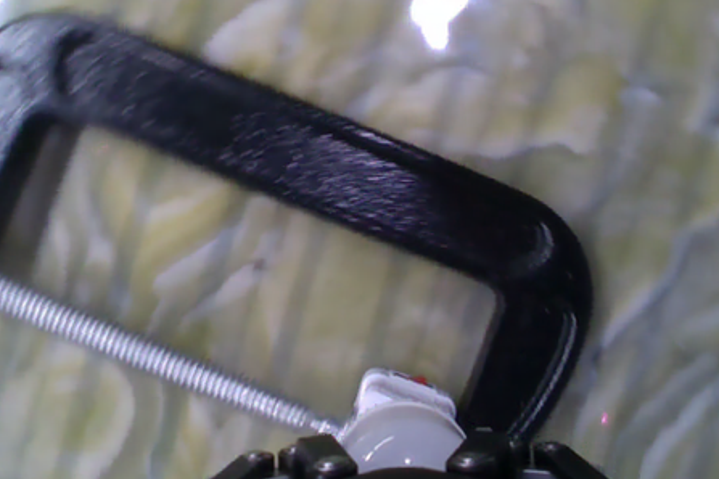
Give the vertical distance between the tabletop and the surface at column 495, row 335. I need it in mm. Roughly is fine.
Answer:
roughly 15 mm
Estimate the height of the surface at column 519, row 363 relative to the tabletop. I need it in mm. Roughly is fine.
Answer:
roughly 15 mm
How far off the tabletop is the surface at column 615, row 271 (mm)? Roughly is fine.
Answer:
roughly 0 mm
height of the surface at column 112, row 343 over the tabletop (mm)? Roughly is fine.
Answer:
roughly 24 mm
